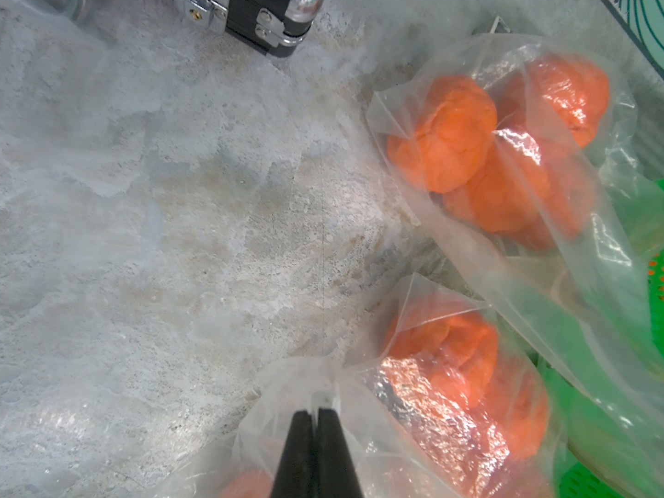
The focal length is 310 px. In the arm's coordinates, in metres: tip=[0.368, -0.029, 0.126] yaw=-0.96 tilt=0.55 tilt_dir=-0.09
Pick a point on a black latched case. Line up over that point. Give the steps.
Black latched case: at (258, 1)
Where the gripper would land: (248, 317)
Error right in the image ≈ -0.003 m
Error up in the image ≈ 0.155 m
Image right, in the arm's axes = (cos(yaw), sin(yaw)) = (cos(-0.96), sin(-0.96)) = (0.574, -0.819)
Image up, in the arm's axes = (-sin(yaw), cos(yaw)) = (0.819, 0.574)
Move = error right * image right + error up * image up = -0.003 * (0.574, -0.819) + 0.155 * (0.819, 0.574) = (0.125, 0.091) m
New position = tip + move = (0.368, -0.029) + (0.125, 0.091) = (0.493, 0.062) m
Length of the move = sqrt(0.125^2 + 0.091^2) = 0.155 m
Lined up before moving (within 0.02 m)? 0.155 >= 0.02, so no
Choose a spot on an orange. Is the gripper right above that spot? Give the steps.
Orange: at (438, 158)
Where the gripper would land: (248, 317)
Error right in the image ≈ 0.105 m
Error up in the image ≈ 0.094 m
Image right, in the arm's axes = (cos(yaw), sin(yaw)) = (cos(-0.96), sin(-0.96)) = (0.574, -0.819)
Image up, in the arm's axes = (-sin(yaw), cos(yaw)) = (0.819, 0.574)
Move = error right * image right + error up * image up = 0.105 * (0.574, -0.819) + 0.094 * (0.819, 0.574) = (0.137, -0.032) m
New position = tip + move = (0.368, -0.029) + (0.137, -0.032) = (0.505, -0.061) m
Length of the move = sqrt(0.137^2 + (-0.032)^2) = 0.141 m
Lined up (within 0.02 m)? 0.141 >= 0.02, so no
